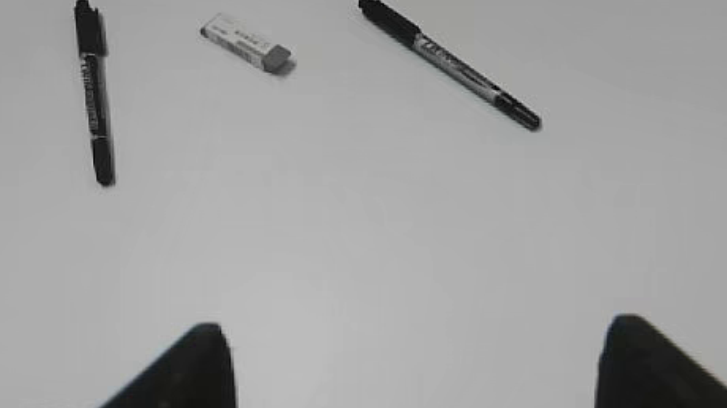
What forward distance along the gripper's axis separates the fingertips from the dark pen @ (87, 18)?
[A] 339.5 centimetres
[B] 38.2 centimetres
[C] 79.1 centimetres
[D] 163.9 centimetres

B

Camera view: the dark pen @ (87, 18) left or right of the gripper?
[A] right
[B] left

B

